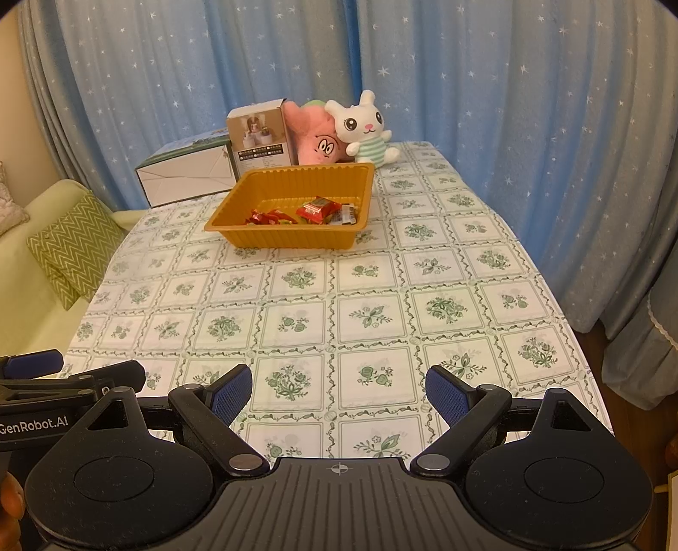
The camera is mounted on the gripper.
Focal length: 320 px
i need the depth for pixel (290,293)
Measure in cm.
From the viewpoint of this photo, pixel (290,293) is 45.1 cm away.
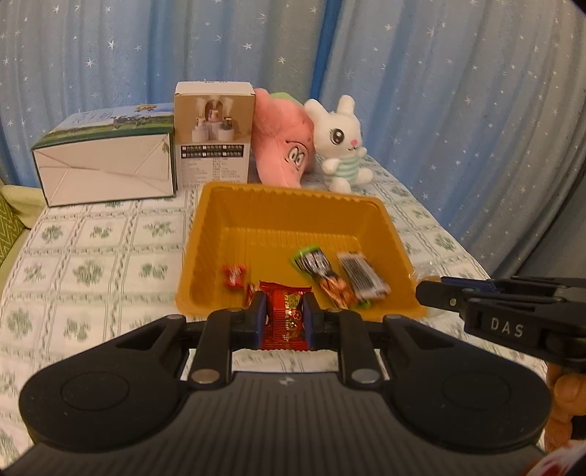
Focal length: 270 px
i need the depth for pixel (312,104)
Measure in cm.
From the viewpoint of this photo, pixel (312,104) is 45.2 cm away.
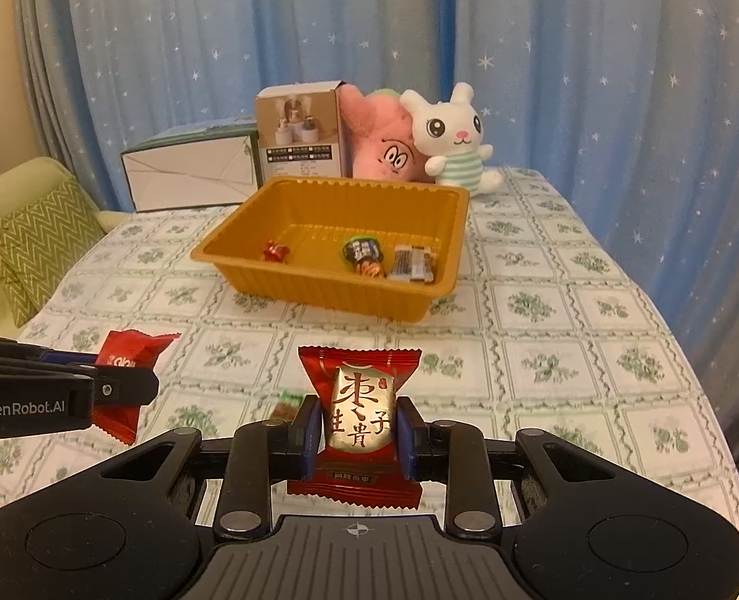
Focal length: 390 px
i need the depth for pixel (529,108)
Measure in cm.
From the viewpoint of this photo, pixel (529,108) is 67.1 cm away.
